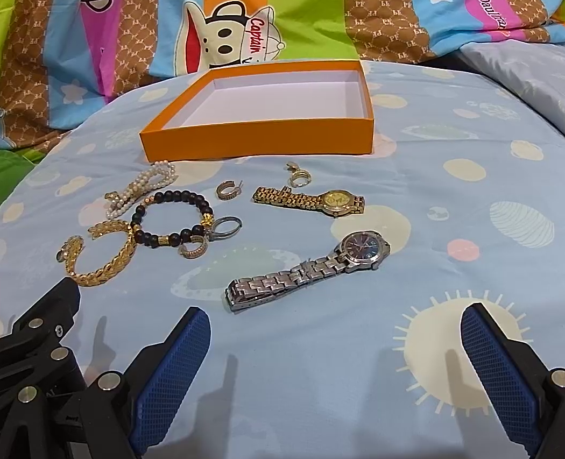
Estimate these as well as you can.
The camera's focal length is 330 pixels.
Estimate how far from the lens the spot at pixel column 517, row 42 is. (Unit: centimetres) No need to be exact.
The camera is 46 centimetres from the spot at pixel column 517, row 42.
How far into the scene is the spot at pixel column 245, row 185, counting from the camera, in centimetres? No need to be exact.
About 25 centimetres from the camera.
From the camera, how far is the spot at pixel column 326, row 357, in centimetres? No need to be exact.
14 centimetres, roughly.
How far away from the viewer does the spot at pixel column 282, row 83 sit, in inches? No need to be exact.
17 inches from the camera.
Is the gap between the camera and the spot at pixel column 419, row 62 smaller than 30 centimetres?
no
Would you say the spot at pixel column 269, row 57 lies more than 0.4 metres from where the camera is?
yes
